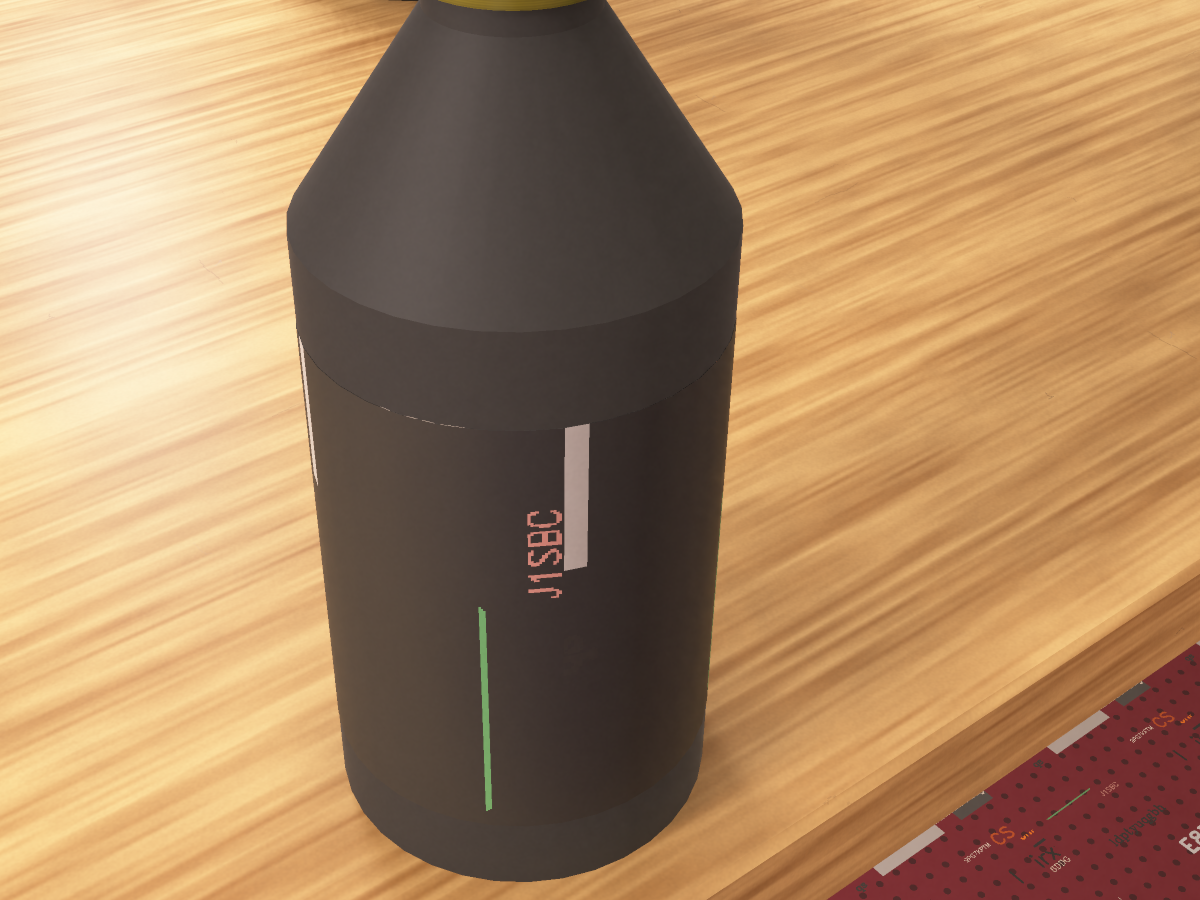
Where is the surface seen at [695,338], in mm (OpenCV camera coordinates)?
(14, -16, 239)

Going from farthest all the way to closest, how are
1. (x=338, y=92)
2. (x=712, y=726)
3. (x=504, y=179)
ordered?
1. (x=338, y=92)
2. (x=712, y=726)
3. (x=504, y=179)

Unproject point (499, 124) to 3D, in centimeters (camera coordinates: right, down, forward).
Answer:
(-1.4, -4.4, 22.2)

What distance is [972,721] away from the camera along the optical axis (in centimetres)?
32.8

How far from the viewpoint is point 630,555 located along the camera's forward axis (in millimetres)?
254

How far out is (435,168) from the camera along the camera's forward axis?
22.4 cm

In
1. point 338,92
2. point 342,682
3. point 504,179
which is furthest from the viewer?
point 338,92

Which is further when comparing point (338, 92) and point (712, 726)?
point (338, 92)

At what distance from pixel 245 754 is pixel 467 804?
57 mm

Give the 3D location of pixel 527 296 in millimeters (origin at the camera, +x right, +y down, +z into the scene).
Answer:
(-10, -21, 223)

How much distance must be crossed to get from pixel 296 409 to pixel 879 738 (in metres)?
0.169

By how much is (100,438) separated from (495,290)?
204mm

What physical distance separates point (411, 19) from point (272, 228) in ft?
0.849

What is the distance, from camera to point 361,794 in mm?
302

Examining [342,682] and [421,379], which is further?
[342,682]

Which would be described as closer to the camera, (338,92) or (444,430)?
(444,430)

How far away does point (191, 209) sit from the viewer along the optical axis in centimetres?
48.9

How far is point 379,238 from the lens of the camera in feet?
0.747

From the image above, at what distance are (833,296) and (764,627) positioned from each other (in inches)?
5.42

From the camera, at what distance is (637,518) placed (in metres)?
0.250

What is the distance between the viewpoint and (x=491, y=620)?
0.837 ft

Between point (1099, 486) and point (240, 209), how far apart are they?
259 mm

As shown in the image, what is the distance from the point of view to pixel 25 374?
0.418 metres
